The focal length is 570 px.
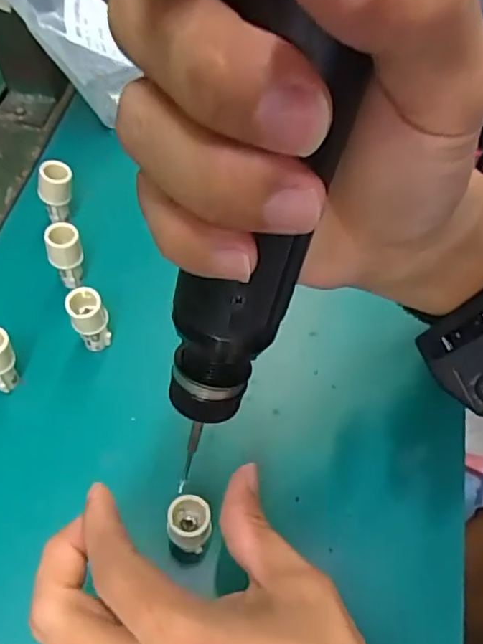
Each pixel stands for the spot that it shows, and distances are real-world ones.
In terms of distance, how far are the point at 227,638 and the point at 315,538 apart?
0.433ft

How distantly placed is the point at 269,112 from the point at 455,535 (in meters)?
0.24

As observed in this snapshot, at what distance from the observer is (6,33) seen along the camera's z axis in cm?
42.1

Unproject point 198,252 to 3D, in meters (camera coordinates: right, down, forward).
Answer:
(-0.010, -0.016, 0.137)

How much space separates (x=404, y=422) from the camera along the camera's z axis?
0.30 m

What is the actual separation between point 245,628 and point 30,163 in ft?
1.21

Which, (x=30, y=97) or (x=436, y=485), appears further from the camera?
(x=30, y=97)

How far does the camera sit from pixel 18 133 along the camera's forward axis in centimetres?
43.6

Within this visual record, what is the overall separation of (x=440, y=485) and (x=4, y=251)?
0.978 feet

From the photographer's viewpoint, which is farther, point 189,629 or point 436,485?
point 436,485

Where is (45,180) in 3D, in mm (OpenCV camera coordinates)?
(-120, -85, 355)

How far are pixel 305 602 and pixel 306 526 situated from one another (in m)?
0.11

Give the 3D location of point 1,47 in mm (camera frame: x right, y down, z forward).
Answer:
(-175, -196, 432)

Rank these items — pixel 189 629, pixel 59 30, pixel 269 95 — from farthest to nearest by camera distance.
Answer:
1. pixel 59 30
2. pixel 189 629
3. pixel 269 95

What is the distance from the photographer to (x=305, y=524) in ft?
0.92

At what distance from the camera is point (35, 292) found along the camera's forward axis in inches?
13.79

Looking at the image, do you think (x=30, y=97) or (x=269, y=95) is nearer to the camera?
(x=269, y=95)

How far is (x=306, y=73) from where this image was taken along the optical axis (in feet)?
0.37

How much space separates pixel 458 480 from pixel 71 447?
0.20 meters

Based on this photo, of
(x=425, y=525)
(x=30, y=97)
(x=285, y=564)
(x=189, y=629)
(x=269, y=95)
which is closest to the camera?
(x=269, y=95)

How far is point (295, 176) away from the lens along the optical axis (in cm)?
12.5

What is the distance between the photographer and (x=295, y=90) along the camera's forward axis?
113 mm

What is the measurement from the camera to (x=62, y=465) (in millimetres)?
290
